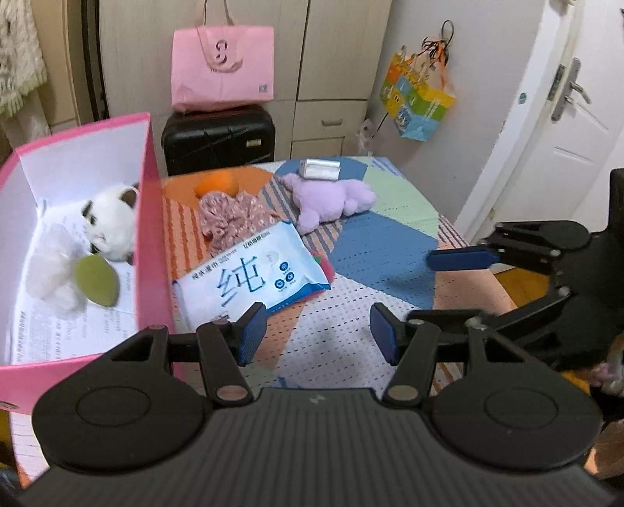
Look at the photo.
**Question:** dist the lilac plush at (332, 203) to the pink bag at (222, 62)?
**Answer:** 69.0 centimetres

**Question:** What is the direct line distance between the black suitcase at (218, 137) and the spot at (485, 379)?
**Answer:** 87.0 centimetres

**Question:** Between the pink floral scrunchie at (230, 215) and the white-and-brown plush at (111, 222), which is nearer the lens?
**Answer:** The white-and-brown plush

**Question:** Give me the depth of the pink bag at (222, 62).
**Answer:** 72.0 centimetres

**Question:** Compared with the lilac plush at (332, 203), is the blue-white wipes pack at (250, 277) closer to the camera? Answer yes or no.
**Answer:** Yes

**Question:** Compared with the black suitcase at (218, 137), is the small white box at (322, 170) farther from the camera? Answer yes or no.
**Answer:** No

